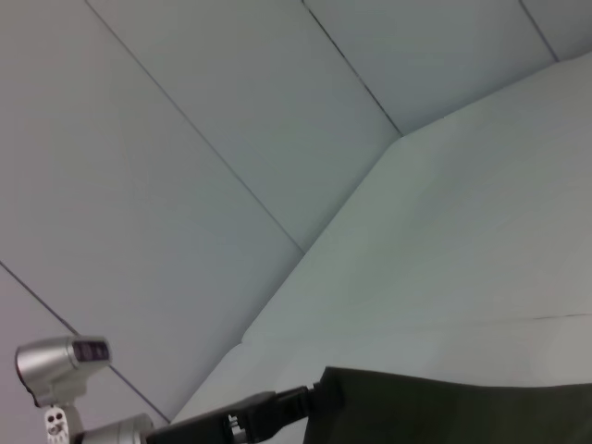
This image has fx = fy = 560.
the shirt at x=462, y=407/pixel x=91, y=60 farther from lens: pixel x=91, y=60
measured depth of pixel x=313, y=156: 113 cm
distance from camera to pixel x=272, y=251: 105 cm
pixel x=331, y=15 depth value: 114 cm
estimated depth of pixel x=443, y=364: 52 cm
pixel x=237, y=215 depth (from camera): 102 cm
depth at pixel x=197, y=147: 99 cm
